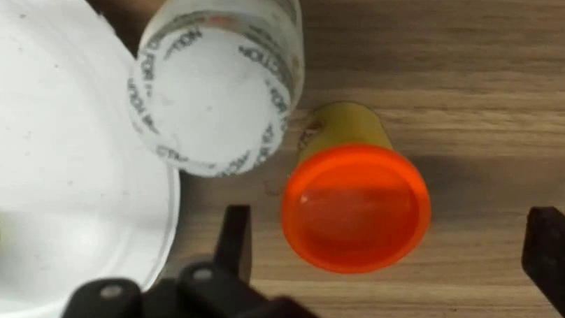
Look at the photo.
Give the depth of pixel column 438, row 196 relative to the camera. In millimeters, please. It's 235mm away.
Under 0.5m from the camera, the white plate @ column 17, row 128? yep
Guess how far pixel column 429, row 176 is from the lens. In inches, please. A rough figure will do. The camera is 9in from pixel column 429, row 176.
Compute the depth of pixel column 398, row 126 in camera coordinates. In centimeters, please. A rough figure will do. 22cm from the camera.
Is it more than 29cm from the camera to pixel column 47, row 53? nope
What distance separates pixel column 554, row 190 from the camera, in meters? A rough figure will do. Its depth is about 0.23m.
